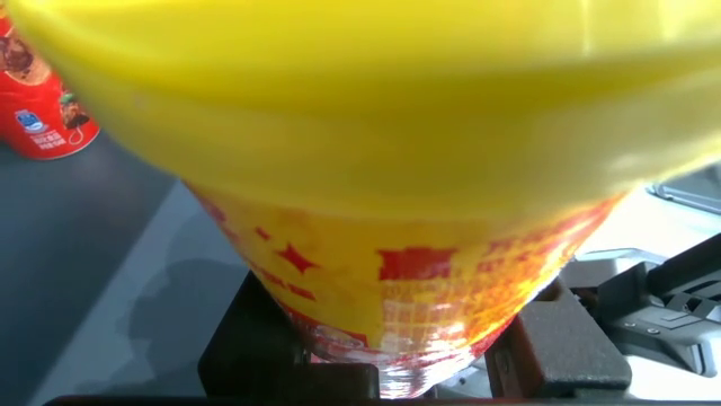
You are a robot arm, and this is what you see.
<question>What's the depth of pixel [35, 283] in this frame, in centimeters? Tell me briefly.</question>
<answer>The depth of pixel [35, 283] is 21.8 centimeters.</answer>
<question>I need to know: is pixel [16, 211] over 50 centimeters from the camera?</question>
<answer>No</answer>
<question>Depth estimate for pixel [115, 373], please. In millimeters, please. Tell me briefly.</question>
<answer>From the lens, pixel [115, 373] is about 201 millimeters away.</answer>
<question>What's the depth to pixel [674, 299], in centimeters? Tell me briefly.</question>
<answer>Relative to the camera, pixel [674, 299] sits at a depth of 29.2 centimeters.</answer>
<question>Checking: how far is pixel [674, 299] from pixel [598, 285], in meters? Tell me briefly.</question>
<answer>The actual distance between pixel [674, 299] and pixel [598, 285] is close to 0.066 meters.</answer>
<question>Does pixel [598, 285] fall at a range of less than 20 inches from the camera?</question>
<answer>Yes</answer>
